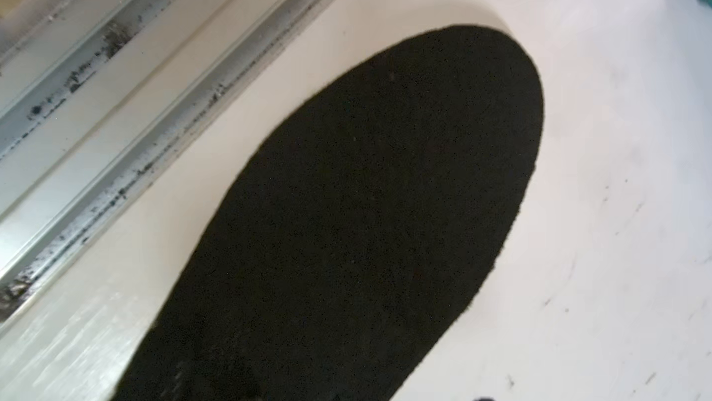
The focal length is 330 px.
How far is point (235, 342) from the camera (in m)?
0.09
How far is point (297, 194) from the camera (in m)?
0.09
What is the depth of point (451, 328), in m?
0.12
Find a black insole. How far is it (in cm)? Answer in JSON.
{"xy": [345, 254], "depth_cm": 9.7}
